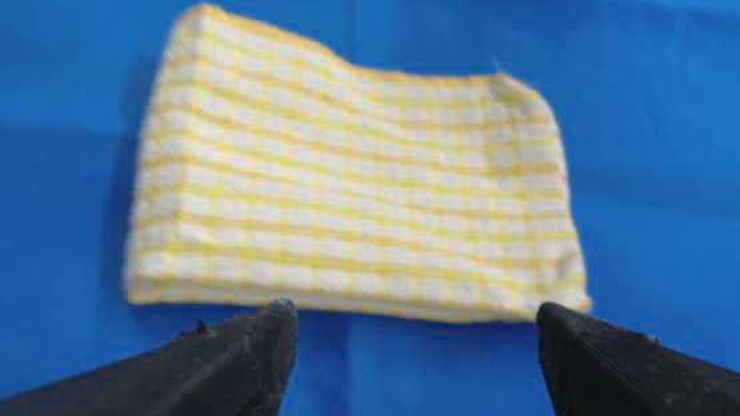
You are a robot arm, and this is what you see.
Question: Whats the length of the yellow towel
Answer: 18.2 centimeters

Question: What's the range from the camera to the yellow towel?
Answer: 35.6 centimeters

